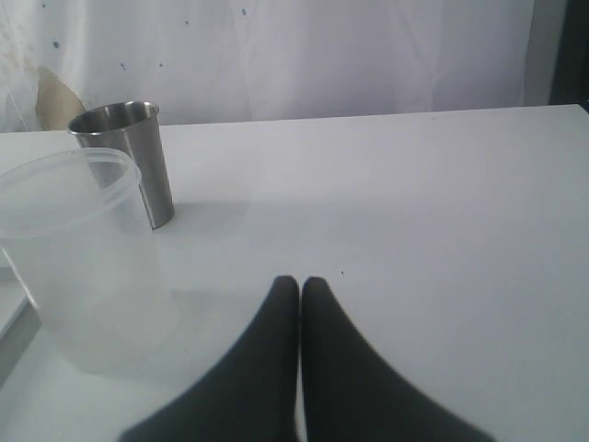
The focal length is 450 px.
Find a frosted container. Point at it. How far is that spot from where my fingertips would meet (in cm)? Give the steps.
Where the fingertips would meet: at (299, 330), depth ≈ 12.0 cm
Frosted container: at (76, 237), depth ≈ 24.7 cm
Forward = object depth − fingertip depth = 24.7 − 12.0 = 12.7 cm
Right of the fingertips ≈ -11.9 cm
Down from the fingertips ≈ -1.5 cm
Total distance = √(forward² + right² + down²) = √(12.7² + (-11.9)² + (-1.5)²) = 17.5 cm
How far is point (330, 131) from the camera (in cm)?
68.2
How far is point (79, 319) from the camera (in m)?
0.277
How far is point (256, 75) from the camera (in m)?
0.737
